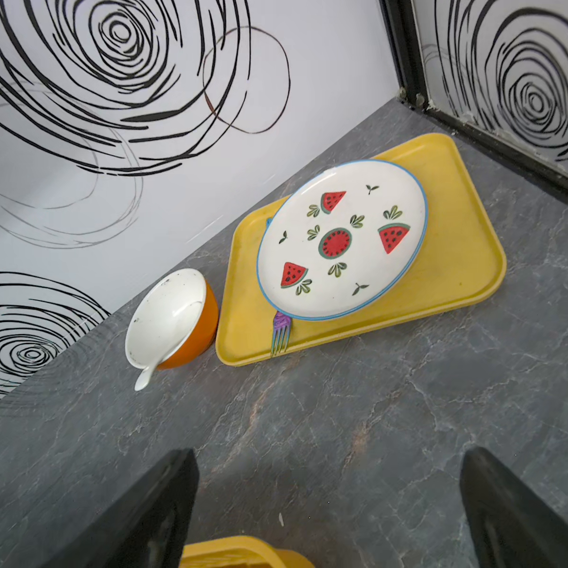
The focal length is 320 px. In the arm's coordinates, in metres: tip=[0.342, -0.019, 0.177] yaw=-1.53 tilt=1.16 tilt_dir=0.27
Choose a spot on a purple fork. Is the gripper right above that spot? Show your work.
Purple fork: pixel (280, 332)
Spot straight below the gripper: (441, 505)
Error right in the image ≈ -0.136 m
Error up in the image ≈ 0.149 m
Image right, in the arm's axes = (cos(yaw), sin(yaw)) = (cos(-1.53), sin(-1.53)) = (0.041, -0.999)
Image up, in the arm's axes = (-sin(yaw), cos(yaw)) = (0.999, 0.041)
Move = error right × image right + error up × image up = -0.136 × (0.041, -0.999) + 0.149 × (0.999, 0.041) = (0.143, 0.142) m
Target = tip + move = (0.342, -0.019) + (0.143, 0.142) = (0.485, 0.123) m
Distance to move = √(0.143² + 0.142²) = 0.202 m
Lined up (within 0.02 m)? 0.202 ≥ 0.02, so no
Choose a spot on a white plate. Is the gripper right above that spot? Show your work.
White plate: pixel (342, 238)
Spot straight below the gripper: (441, 505)
Error right in the image ≈ -0.058 m
Error up in the image ≈ 0.239 m
Image right, in the arm's axes = (cos(yaw), sin(yaw)) = (cos(-1.53), sin(-1.53)) = (0.041, -0.999)
Image up, in the arm's axes = (-sin(yaw), cos(yaw)) = (0.999, 0.041)
Move = error right × image right + error up × image up = -0.058 × (0.041, -0.999) + 0.239 × (0.999, 0.041) = (0.236, 0.068) m
Target = tip + move = (0.342, -0.019) + (0.236, 0.068) = (0.578, 0.049) m
Distance to move = √(0.236² + 0.068²) = 0.246 m
Lined up (within 0.02 m)? 0.246 ≥ 0.02, so no
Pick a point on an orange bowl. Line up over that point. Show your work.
Orange bowl: pixel (173, 320)
Spot straight below the gripper: (441, 505)
Error right in the image ≈ -0.292 m
Error up in the image ≈ 0.191 m
Image right, in the arm's axes = (cos(yaw), sin(yaw)) = (cos(-1.53), sin(-1.53)) = (0.041, -0.999)
Image up, in the arm's axes = (-sin(yaw), cos(yaw)) = (0.999, 0.041)
Move = error right × image right + error up × image up = -0.292 × (0.041, -0.999) + 0.191 × (0.999, 0.041) = (0.179, 0.300) m
Target = tip + move = (0.342, -0.019) + (0.179, 0.300) = (0.521, 0.281) m
Distance to move = √(0.179² + 0.300²) = 0.349 m
Lined up before moving (within 0.02 m)? 0.349 ≥ 0.02, so no
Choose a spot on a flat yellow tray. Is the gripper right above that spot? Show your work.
Flat yellow tray: pixel (463, 246)
Spot straight below the gripper: (441, 505)
Error right in the image ≈ 0.060 m
Error up in the image ≈ 0.189 m
Image right, in the arm's axes = (cos(yaw), sin(yaw)) = (cos(-1.53), sin(-1.53)) = (0.041, -0.999)
Image up, in the arm's axes = (-sin(yaw), cos(yaw)) = (0.999, 0.041)
Move = error right × image right + error up × image up = 0.060 × (0.041, -0.999) + 0.189 × (0.999, 0.041) = (0.191, -0.052) m
Target = tip + move = (0.342, -0.019) + (0.191, -0.052) = (0.533, -0.071) m
Distance to move = √(0.191² + (-0.052)²) = 0.198 m
Lined up (within 0.02 m)? 0.198 ≥ 0.02, so no
